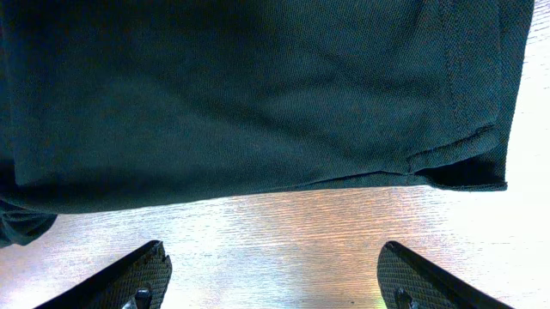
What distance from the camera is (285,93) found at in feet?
0.50

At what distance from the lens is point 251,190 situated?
190mm

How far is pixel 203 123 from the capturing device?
0.18 meters

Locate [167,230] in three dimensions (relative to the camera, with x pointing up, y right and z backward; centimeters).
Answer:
(-6.8, -9.4, -24.7)

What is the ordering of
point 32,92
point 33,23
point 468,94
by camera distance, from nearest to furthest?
point 468,94, point 33,23, point 32,92

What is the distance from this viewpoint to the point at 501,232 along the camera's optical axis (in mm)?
169

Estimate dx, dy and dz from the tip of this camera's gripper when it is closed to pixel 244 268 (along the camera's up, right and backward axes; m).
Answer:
(-0.067, -0.025, -0.153)

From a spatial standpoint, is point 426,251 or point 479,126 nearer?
point 479,126

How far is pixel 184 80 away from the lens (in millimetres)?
165

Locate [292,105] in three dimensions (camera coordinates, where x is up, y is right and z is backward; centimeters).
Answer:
(2.7, 1.1, -15.6)

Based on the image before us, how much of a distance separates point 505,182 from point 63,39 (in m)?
0.26

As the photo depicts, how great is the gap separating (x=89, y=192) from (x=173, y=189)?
0.250 ft

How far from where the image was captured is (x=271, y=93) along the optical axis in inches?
6.12

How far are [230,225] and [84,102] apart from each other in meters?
0.14

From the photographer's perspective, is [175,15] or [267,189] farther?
[267,189]

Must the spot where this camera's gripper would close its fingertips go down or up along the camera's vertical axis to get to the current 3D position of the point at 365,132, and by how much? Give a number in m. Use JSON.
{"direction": "up", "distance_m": 0.046}

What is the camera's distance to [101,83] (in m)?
0.18

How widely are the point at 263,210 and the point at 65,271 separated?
0.951 ft

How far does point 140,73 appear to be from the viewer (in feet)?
0.56

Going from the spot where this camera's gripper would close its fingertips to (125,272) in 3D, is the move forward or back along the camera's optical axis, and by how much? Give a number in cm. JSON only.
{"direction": "back", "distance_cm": 2.6}

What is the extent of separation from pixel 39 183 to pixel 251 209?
0.18m

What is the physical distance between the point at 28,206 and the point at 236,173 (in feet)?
0.60

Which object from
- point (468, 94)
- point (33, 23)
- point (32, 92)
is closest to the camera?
point (468, 94)

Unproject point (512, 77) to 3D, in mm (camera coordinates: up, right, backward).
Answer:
(34, 109, -125)

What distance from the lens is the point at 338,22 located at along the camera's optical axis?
0.13 m

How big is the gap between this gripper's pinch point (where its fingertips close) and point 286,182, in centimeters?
8.6
